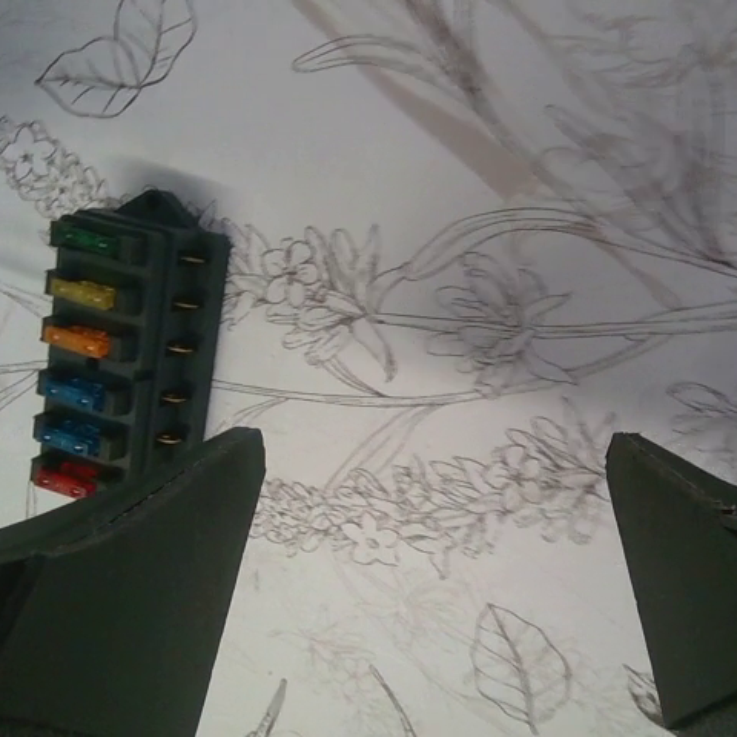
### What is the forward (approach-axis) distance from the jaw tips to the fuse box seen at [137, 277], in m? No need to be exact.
Something like 0.06 m.

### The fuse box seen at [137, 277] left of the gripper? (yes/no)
Yes

